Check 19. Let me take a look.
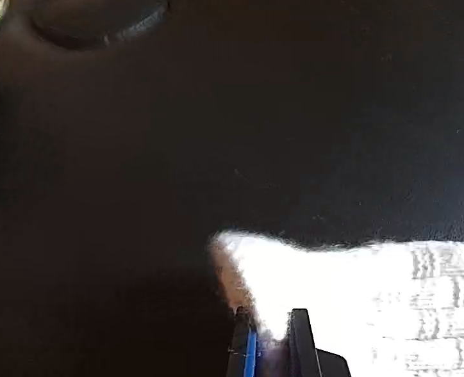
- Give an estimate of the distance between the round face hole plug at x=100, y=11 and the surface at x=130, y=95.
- Close to 13.6 centimetres.
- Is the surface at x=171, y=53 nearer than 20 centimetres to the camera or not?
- nope
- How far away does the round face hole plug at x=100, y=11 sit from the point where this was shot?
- Approximately 32.0 centimetres.
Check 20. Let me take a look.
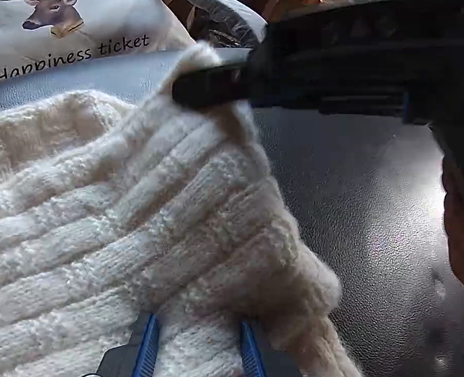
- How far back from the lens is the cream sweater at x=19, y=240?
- It's 10.6 centimetres away.
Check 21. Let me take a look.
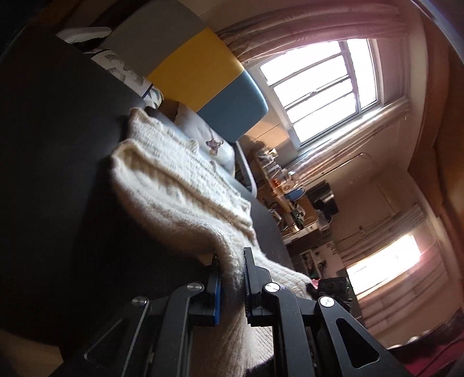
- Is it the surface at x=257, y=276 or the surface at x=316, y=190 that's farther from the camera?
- I think the surface at x=316, y=190.
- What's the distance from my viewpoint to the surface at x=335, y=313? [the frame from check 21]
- I'd estimate 5.1 centimetres.
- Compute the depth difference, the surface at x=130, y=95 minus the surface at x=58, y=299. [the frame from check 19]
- Approximately 7.7 centimetres.
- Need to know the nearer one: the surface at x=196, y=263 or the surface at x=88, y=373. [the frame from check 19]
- the surface at x=88, y=373
